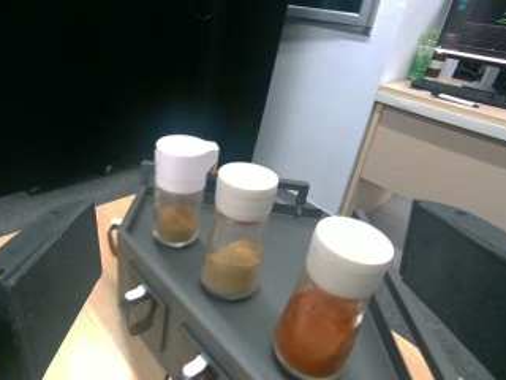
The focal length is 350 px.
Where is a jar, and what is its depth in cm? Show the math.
Pixel: (351, 249)
Edge pixels: (296, 286), (362, 312)
Size in the image = sqrt((362 - 296)^2 + (312 - 286)^2) = 71 px
Real size: about 5.2 cm
Distance = focal length * real size / size in the image = 350 * 5.2 / 71 = 25.6 cm
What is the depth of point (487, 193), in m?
1.324
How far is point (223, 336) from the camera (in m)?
0.306
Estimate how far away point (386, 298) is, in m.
1.521
